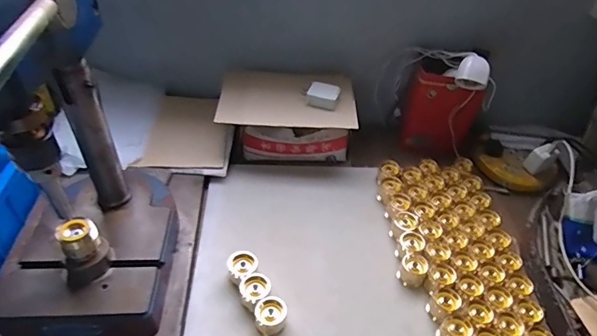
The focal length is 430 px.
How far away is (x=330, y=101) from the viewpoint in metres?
0.782

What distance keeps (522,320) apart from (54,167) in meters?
0.605

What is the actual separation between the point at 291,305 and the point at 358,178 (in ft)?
0.993

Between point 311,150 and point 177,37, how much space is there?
0.375 meters

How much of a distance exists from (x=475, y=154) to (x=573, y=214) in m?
0.250

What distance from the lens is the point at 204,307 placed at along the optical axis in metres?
0.598

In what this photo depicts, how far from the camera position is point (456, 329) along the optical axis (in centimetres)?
56.1

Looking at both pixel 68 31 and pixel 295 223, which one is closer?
pixel 68 31

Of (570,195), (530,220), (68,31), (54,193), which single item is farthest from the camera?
(530,220)

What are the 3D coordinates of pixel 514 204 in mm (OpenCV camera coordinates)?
(426, 72, 804)

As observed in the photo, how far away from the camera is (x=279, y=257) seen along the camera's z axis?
688 mm

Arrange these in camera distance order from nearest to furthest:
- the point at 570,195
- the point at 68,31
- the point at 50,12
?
the point at 50,12 → the point at 68,31 → the point at 570,195

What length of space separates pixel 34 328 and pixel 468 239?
1.996ft

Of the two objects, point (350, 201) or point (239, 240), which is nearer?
point (239, 240)

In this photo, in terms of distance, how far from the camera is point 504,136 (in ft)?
2.838

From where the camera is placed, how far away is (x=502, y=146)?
82.9 centimetres

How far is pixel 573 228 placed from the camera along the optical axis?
641mm

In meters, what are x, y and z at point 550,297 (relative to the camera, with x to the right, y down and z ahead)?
(0.379, 0.195, 0.608)

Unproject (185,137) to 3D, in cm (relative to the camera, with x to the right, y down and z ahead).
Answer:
(-20.6, -5.4, 80.2)

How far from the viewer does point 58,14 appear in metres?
0.360

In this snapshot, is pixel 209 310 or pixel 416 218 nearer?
pixel 209 310

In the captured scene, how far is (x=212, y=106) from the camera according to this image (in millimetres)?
848

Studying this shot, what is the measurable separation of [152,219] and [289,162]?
11.57 inches
